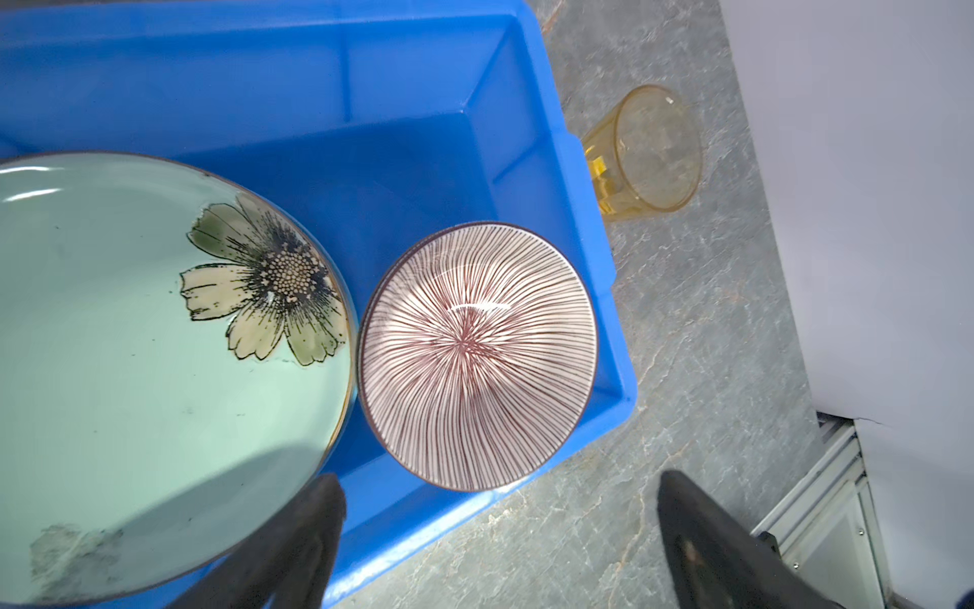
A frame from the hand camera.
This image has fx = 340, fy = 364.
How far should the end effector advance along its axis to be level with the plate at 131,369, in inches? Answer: Close to 3.3 in.
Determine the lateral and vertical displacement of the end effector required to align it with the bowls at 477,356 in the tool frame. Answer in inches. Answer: The gripper should go 0.3 in to the left and 1.2 in down.
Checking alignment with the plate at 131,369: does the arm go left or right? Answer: My answer: left.
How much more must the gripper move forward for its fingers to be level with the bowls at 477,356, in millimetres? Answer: Approx. 106 mm.
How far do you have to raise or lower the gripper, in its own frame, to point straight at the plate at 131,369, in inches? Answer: In gripper coordinates, the vertical correction needed to align with the plate at 131,369 is 0.9 in down.
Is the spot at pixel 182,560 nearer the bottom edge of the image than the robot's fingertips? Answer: Yes.
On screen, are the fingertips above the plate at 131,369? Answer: No.
